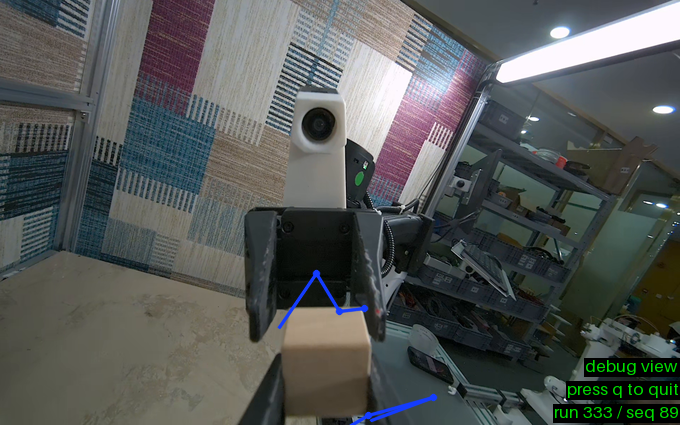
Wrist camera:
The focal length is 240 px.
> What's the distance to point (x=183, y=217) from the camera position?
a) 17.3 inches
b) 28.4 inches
b)
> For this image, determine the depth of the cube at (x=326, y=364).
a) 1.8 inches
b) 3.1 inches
b)
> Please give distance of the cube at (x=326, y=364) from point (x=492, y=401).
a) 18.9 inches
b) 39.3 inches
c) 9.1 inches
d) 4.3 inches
b)
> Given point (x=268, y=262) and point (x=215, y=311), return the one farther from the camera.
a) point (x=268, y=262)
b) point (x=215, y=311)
b)
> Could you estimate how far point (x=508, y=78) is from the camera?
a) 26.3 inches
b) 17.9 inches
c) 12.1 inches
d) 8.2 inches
a)
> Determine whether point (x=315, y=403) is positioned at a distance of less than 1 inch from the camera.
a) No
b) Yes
a)
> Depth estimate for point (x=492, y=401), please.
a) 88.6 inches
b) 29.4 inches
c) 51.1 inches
b)
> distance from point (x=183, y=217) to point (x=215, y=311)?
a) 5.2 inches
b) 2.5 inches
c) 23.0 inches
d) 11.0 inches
d)
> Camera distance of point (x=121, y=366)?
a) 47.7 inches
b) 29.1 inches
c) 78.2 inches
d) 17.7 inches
d)
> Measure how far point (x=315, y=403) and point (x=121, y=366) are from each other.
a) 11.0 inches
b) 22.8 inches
b)
